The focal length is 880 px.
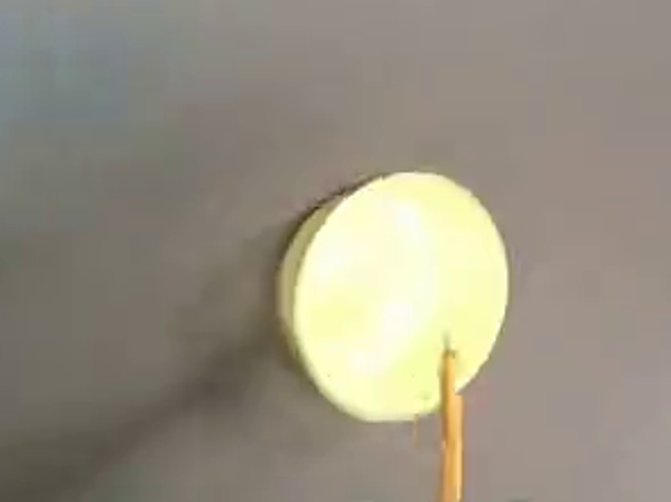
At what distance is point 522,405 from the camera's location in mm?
524

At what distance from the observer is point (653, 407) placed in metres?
0.583

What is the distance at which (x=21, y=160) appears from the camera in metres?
0.382

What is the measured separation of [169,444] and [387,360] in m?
0.116

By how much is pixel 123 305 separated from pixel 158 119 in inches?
3.26

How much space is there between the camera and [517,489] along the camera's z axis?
53.2 centimetres

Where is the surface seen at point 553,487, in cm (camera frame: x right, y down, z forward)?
(13.9, 15.2, 54.6)

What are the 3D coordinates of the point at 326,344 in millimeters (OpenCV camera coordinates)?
(-3, 46, 444)

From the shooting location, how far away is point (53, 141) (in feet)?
1.270

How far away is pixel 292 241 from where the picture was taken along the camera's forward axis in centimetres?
43.7

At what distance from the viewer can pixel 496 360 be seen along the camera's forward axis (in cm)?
51.1

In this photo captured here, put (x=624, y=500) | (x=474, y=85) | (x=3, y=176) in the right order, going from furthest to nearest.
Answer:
1. (x=624, y=500)
2. (x=474, y=85)
3. (x=3, y=176)

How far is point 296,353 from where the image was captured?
1.445ft

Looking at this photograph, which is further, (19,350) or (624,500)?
(624,500)

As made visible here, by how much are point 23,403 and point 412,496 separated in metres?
0.212

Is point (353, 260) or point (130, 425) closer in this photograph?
point (130, 425)

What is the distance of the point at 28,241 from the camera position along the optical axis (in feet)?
1.270

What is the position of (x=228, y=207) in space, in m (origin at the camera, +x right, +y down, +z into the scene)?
(-0.048, -0.020, 0.424)

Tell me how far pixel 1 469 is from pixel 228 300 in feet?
0.383

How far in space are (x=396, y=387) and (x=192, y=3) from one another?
0.206 metres

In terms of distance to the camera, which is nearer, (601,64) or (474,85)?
(474,85)

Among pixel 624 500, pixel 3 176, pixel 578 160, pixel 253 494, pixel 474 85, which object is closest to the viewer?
pixel 3 176
